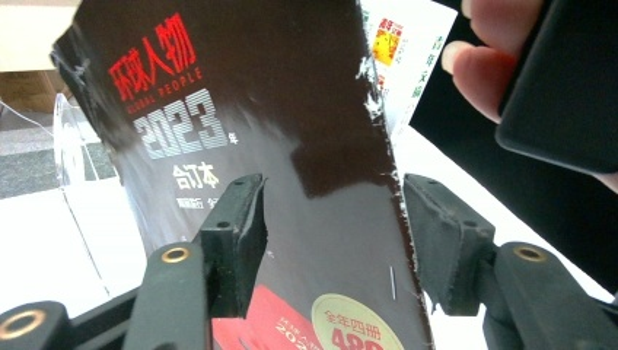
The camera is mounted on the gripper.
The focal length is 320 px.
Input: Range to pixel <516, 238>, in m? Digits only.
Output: 0.428
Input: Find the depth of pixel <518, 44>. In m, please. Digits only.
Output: 0.086
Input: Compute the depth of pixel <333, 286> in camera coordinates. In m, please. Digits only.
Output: 0.123
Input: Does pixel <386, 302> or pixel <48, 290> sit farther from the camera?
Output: pixel <48, 290>
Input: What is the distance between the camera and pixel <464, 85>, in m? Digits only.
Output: 0.097
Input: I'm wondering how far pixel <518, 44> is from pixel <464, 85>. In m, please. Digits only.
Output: 0.017
